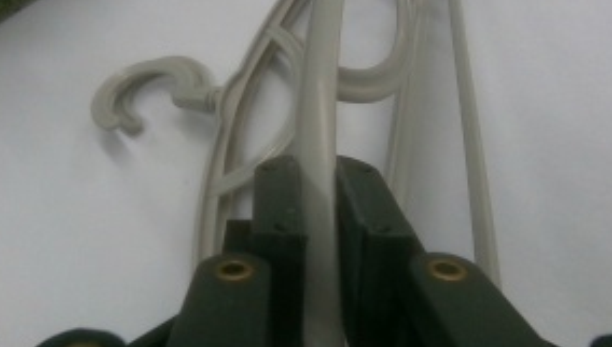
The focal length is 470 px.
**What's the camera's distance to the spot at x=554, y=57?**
275 mm

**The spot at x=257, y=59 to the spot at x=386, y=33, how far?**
85 mm

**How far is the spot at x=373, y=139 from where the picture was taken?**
260 mm

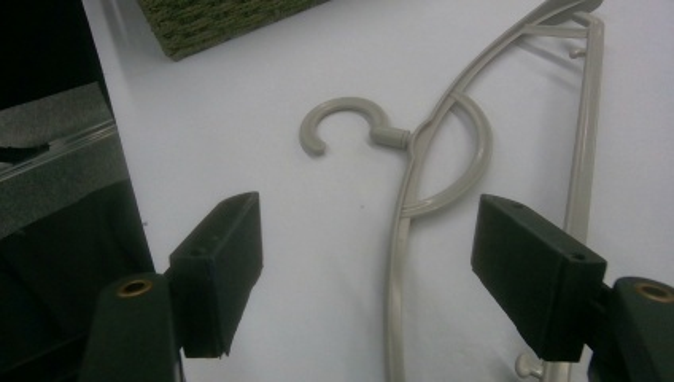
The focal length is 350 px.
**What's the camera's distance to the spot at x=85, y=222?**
314 mm

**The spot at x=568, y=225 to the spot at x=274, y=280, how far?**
171 mm

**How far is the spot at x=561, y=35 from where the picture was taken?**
292 mm

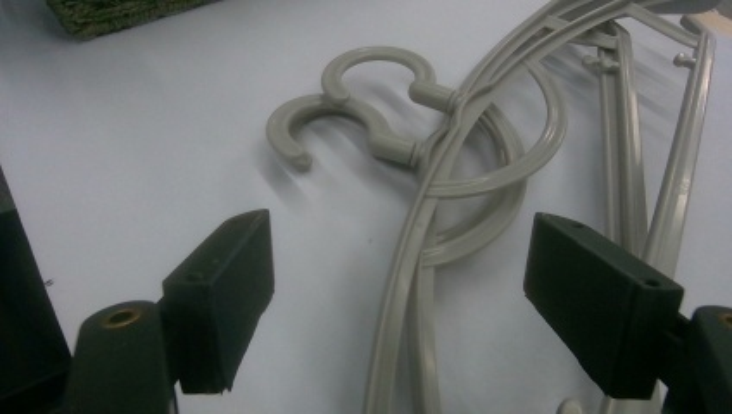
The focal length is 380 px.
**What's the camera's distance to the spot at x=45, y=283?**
162 mm

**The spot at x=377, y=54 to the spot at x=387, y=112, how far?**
46 mm

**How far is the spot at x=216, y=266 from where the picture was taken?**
70 mm

